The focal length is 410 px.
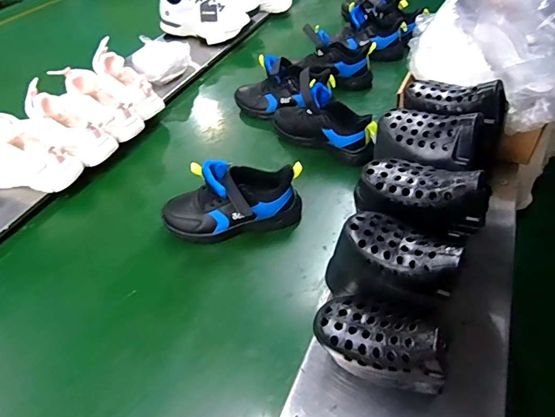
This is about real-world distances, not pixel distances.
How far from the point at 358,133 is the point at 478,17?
361 millimetres

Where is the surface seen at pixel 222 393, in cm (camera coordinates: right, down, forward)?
(-7.0, 24.0, 55.6)

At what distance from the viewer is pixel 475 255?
0.58 m

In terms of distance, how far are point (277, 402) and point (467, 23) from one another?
780mm

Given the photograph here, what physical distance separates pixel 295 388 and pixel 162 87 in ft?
2.63

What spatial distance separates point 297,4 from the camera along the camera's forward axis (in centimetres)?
159.4

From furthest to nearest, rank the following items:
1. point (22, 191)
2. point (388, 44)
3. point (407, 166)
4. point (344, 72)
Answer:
point (388, 44) > point (344, 72) > point (22, 191) > point (407, 166)

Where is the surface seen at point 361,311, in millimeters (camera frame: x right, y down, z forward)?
(90, 108, 432)

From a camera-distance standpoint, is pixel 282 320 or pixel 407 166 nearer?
pixel 407 166

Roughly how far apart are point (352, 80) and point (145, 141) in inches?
20.88

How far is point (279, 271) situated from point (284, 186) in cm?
14.2

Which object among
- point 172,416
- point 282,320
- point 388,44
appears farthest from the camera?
point 388,44

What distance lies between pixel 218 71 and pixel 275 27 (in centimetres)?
33.4

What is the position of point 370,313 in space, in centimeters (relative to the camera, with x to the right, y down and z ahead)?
(9.8, 10.8, 42.7)

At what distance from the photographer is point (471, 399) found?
0.47 meters

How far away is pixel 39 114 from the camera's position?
789mm

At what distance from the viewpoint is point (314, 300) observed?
63.2 centimetres

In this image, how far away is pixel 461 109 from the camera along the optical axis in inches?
23.07

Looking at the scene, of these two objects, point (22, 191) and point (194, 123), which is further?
point (194, 123)

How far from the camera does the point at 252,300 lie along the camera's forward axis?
643 millimetres

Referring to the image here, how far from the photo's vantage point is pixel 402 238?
42.2cm

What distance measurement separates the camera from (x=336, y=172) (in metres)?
0.84

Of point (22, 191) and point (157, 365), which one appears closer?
point (157, 365)
